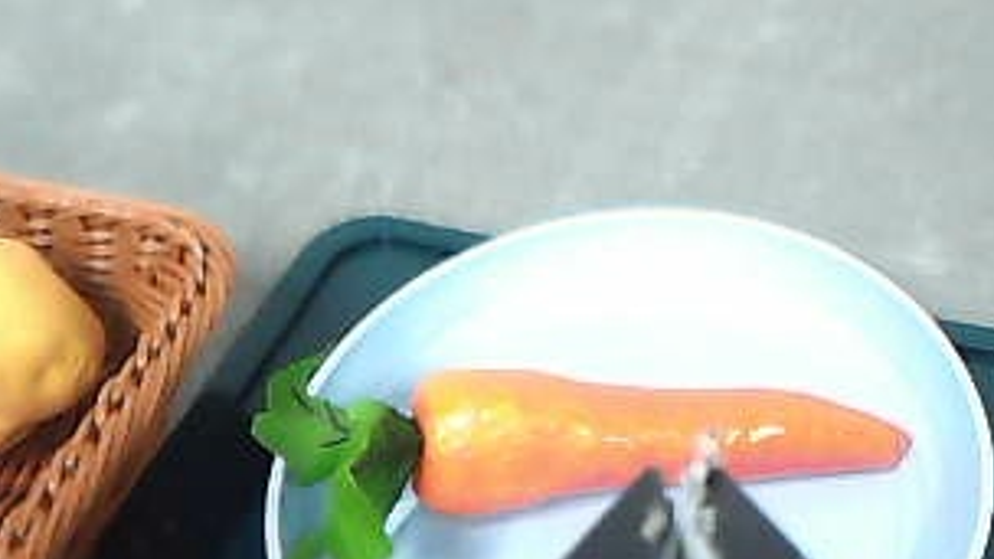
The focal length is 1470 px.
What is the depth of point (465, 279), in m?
0.46
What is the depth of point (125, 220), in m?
0.44
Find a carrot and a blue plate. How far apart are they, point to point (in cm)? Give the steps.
Carrot: pixel (655, 433), depth ≈ 40.3 cm
Blue plate: pixel (851, 341), depth ≈ 44.2 cm
Offset across the image ≈ 6.2 cm
Depth offset = 44.2 - 40.3 = 3.9 cm
Distance = sqrt(offset across the image^2 + depth offset^2) = sqrt(6.2^2 + 3.9^2) = 7.3 cm
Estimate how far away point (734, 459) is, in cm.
40.6
